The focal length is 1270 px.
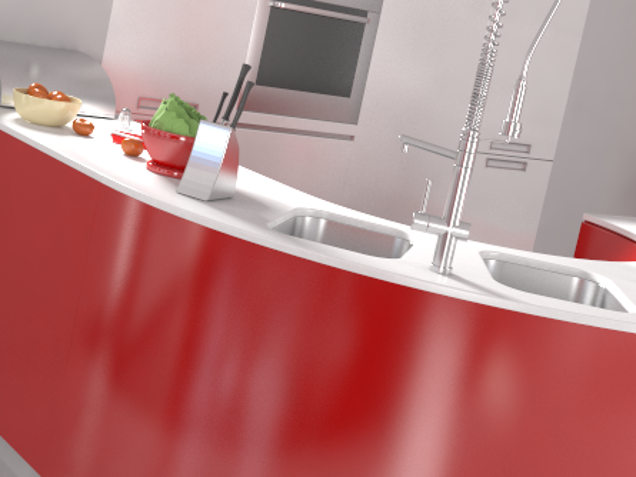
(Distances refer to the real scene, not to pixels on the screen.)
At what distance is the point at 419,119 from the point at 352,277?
2696 mm

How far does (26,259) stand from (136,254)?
53 cm

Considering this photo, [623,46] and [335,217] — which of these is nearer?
[335,217]

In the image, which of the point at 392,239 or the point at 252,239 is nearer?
the point at 252,239

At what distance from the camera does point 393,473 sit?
272 cm

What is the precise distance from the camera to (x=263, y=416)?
278 centimetres

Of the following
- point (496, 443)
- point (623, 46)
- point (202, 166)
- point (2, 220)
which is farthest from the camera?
point (623, 46)

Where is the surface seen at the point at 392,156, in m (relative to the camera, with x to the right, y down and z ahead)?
(0.31, -0.34, 5.25)

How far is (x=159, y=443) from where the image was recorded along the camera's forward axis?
2.91 metres

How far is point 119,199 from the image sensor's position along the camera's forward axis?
2989 millimetres

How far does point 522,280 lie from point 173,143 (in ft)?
3.03

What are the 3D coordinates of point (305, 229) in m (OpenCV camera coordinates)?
(-0.03, -0.02, 3.20)

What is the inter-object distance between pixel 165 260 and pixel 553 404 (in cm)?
90

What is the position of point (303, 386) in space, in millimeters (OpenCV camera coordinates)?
(-32, 312, 2736)

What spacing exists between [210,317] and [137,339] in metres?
0.23

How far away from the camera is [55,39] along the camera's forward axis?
4172mm

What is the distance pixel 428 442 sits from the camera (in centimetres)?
270

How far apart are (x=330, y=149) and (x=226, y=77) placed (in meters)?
0.61

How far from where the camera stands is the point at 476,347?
2.66m

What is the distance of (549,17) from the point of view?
2750 millimetres

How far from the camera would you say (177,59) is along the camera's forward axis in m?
4.49

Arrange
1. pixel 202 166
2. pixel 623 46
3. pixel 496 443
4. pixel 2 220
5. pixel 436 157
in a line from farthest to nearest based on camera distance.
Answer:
1. pixel 623 46
2. pixel 436 157
3. pixel 2 220
4. pixel 202 166
5. pixel 496 443

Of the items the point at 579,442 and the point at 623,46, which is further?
the point at 623,46
